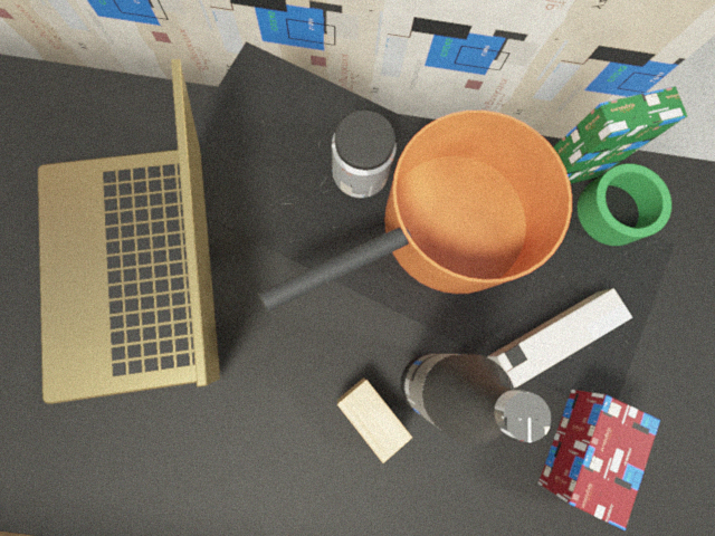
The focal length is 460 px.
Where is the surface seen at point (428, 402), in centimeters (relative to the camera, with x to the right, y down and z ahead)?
(6.3, 11.9, 40.5)

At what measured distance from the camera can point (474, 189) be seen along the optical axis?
2.057 feet

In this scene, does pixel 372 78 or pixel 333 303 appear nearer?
pixel 333 303

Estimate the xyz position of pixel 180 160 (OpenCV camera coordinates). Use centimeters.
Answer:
(-16.1, -9.8, 41.7)

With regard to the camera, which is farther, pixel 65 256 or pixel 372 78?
pixel 372 78

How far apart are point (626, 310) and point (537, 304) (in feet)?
0.34

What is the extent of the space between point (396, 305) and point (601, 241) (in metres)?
0.29

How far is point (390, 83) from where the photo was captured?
1126 millimetres

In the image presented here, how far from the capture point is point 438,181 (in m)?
0.63

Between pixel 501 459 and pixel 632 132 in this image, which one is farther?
pixel 501 459

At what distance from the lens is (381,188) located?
0.61m

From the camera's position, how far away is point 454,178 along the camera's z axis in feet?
2.06

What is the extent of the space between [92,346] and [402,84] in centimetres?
89.7

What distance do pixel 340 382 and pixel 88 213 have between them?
0.39 metres

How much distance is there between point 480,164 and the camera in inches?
24.96

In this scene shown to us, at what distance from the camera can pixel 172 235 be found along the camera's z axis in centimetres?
58.7

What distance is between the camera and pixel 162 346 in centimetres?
56.2

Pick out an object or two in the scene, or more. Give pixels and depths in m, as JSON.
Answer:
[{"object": "block", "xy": [373, 420], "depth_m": 0.521}, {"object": "laptop", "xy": [126, 270], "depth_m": 0.576}, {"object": "box", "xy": [599, 456], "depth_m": 0.499}]
